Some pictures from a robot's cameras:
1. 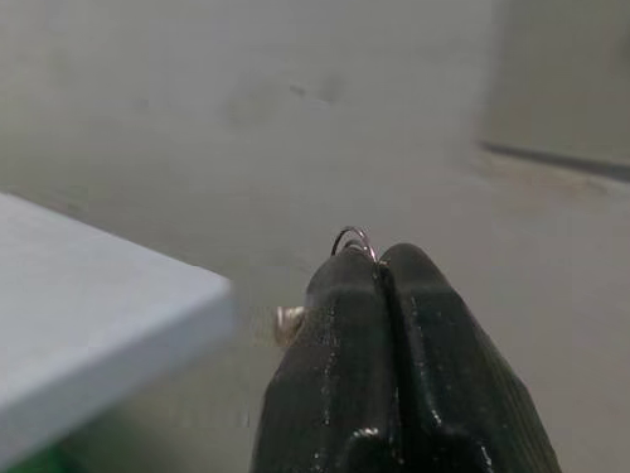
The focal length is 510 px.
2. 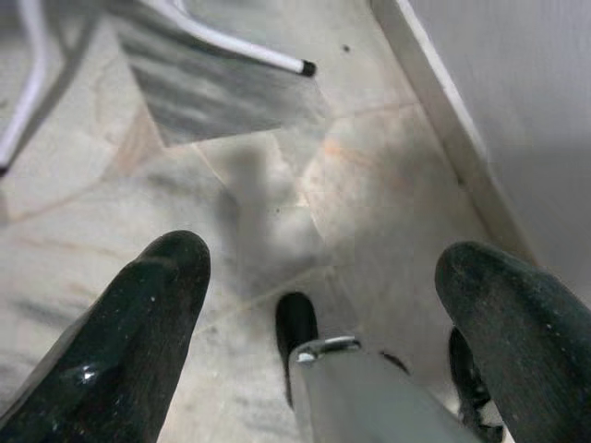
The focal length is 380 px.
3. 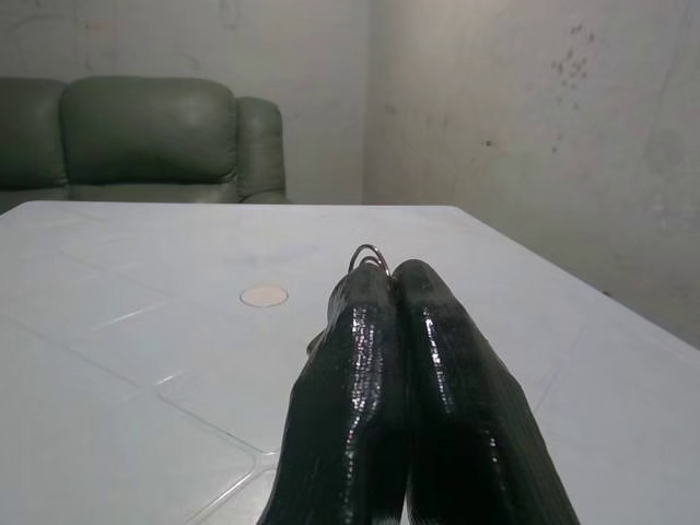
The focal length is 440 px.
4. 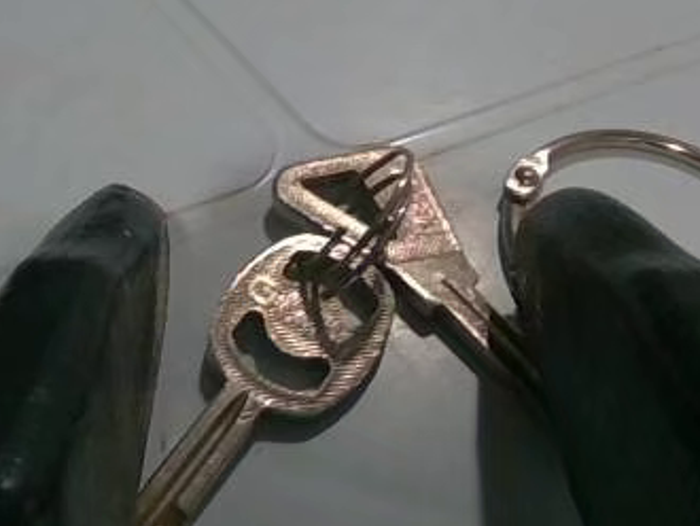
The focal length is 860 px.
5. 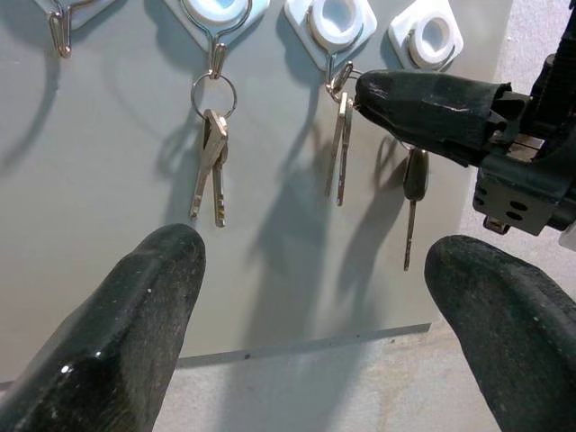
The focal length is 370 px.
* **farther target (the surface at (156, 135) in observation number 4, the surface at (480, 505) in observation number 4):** surface at (156, 135) in observation number 4
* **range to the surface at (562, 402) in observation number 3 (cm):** 34.0
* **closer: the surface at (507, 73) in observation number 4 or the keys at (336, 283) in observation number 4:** keys at (336, 283) in observation number 4
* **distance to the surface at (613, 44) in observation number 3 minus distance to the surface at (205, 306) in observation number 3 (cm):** 20.9
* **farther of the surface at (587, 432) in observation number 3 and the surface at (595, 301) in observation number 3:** surface at (595, 301) in observation number 3
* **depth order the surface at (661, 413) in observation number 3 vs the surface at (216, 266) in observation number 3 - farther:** surface at (216, 266) in observation number 3
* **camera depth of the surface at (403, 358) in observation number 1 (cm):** 6.6
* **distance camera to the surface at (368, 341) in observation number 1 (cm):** 6.6
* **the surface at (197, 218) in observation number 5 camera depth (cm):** 19.5
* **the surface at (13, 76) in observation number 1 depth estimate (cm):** 87.9
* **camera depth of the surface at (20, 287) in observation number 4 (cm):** 7.4
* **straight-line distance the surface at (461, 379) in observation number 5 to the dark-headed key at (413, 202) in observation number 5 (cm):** 19.5
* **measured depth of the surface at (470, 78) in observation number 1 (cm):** 40.1
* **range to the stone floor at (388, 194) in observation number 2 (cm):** 69.6
